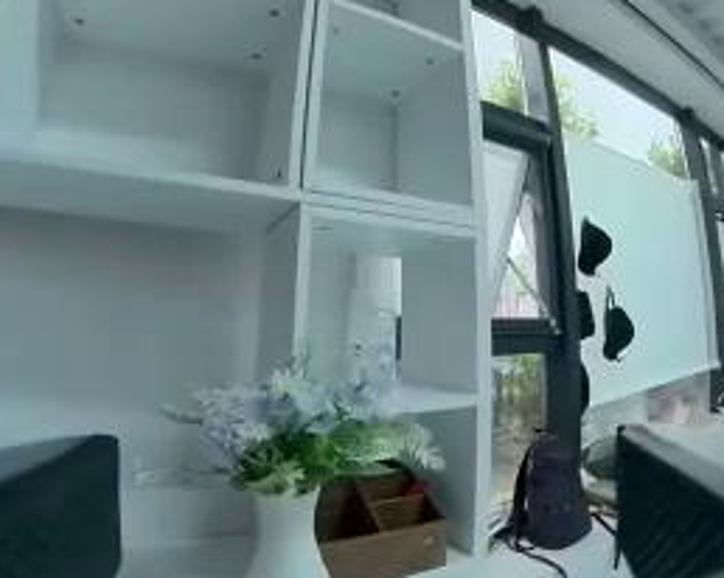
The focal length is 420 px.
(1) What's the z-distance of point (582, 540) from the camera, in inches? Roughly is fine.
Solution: 48 in.
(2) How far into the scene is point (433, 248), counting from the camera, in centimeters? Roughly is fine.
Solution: 68 cm.
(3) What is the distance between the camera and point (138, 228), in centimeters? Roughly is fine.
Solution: 67 cm.
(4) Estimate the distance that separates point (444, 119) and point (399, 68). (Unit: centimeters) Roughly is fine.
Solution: 13 cm.
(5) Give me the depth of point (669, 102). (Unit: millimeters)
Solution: 2349 mm.
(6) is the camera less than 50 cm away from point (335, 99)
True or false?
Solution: False.
